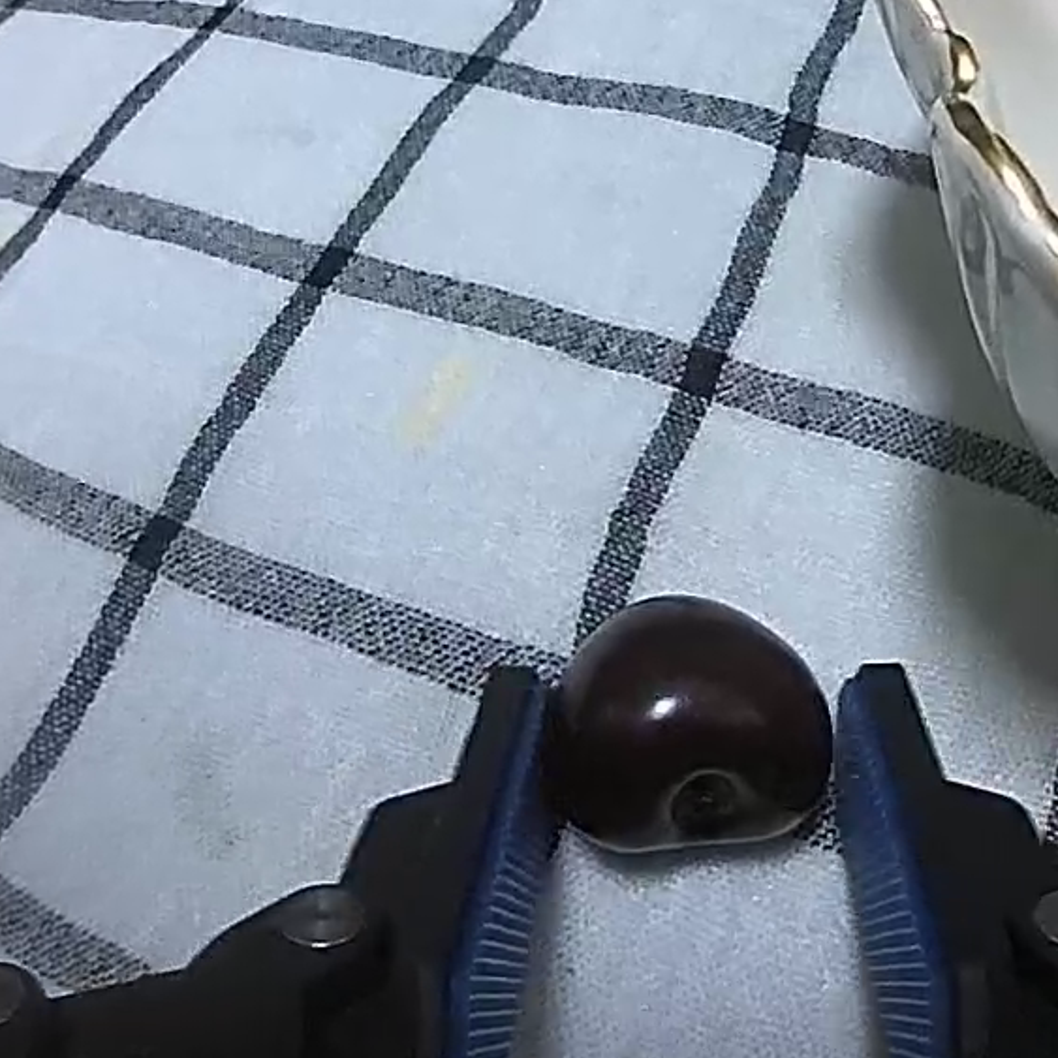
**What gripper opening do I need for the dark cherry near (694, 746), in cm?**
roughly 2.9 cm

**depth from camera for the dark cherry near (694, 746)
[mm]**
roughly 108 mm

